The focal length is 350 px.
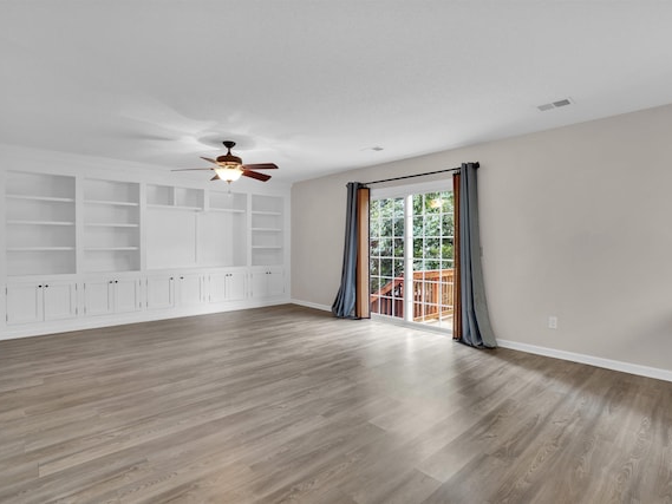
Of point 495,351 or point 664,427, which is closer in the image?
point 664,427

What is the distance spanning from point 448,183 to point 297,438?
156 inches

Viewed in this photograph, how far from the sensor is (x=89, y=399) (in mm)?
3074

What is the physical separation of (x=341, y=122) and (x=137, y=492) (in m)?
3.51

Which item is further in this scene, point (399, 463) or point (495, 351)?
point (495, 351)

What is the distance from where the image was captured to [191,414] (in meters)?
2.78

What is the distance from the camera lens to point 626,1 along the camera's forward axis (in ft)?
6.31

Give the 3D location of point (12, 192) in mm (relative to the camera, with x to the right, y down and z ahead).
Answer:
(-4725, -864, 5350)

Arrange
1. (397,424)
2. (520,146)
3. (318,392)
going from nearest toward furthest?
(397,424), (318,392), (520,146)

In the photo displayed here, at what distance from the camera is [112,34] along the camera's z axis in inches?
90.8

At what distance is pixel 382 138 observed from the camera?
14.7 feet

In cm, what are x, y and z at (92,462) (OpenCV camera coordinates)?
(-146, 126, 218)

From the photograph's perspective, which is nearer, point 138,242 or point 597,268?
point 597,268

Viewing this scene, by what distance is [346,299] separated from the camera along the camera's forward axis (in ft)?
20.7

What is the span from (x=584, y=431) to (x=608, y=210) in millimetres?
2364

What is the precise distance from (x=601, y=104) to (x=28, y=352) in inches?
270

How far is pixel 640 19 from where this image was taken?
2.07 metres

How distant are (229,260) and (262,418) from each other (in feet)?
17.2

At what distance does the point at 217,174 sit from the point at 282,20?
266cm

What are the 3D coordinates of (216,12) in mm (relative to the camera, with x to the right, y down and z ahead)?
(-692, -1396, 2090)

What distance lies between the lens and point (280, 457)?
220cm

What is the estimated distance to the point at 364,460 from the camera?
2142 millimetres

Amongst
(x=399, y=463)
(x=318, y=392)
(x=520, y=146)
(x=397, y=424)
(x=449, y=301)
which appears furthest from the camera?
(x=449, y=301)
